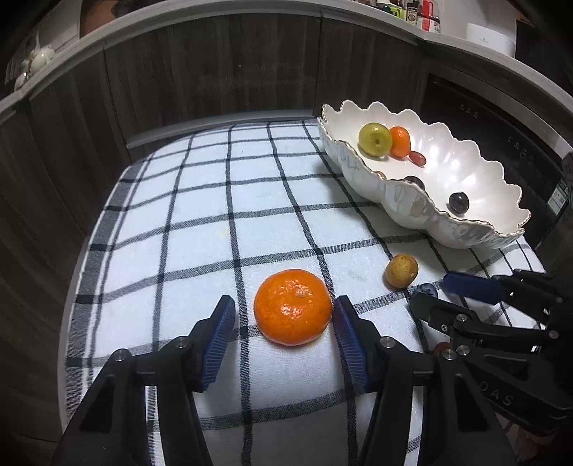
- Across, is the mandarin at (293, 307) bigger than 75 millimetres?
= no
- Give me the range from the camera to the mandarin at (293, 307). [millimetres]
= 106
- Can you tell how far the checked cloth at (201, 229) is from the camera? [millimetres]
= 178
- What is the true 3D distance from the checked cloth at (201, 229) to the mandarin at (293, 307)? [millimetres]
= 113
